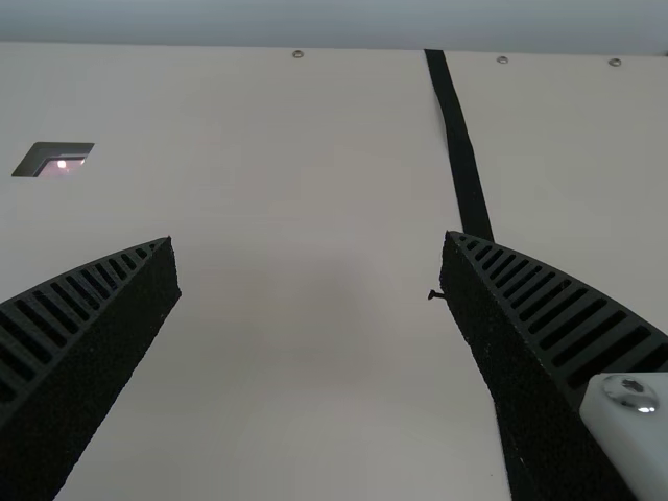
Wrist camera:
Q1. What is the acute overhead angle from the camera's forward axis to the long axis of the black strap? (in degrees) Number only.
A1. 1

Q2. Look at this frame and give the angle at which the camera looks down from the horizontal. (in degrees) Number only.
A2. 54

